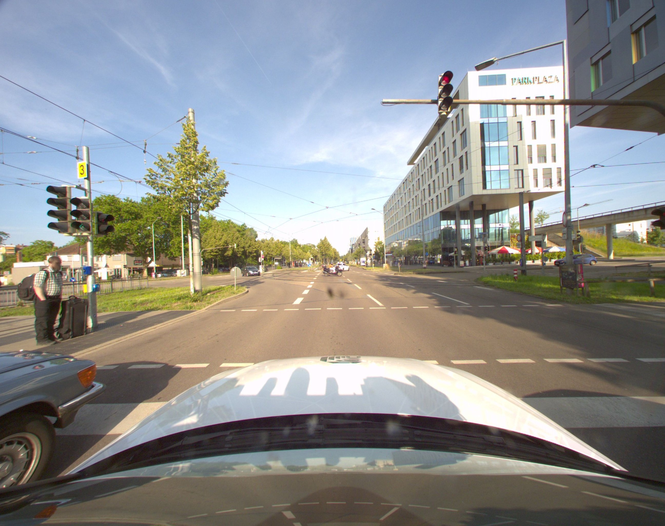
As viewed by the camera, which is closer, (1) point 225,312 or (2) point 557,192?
(1) point 225,312

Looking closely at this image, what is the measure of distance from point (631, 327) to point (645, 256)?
176 ft

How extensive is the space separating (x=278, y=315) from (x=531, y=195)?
1809 inches

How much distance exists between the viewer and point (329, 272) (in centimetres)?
2754

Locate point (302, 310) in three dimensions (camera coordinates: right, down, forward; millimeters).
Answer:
(-1141, 1552, 8078)

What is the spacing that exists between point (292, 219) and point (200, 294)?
1458 cm

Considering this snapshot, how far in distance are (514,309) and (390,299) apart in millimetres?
3901

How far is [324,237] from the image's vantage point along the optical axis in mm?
75330

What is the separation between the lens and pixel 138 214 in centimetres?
4423

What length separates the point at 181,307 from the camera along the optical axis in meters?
8.99

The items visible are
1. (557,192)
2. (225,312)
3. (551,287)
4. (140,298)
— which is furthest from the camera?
(557,192)

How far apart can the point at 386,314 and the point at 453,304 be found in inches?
120

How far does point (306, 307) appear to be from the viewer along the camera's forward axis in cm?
851

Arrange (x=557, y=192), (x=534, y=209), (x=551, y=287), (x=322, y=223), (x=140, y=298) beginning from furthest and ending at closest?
(x=534, y=209), (x=557, y=192), (x=322, y=223), (x=140, y=298), (x=551, y=287)

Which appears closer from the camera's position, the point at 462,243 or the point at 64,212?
the point at 64,212

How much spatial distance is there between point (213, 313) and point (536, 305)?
402 inches

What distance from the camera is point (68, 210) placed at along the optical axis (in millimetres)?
5817

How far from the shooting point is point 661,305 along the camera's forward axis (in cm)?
723

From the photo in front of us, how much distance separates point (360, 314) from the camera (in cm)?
709

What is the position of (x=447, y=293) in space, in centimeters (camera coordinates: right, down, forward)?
(482, 139, 1090)

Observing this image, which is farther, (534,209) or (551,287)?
(534,209)

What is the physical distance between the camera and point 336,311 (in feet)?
25.0

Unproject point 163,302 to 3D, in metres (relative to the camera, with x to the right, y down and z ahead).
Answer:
(-7.36, 1.70, 10.52)
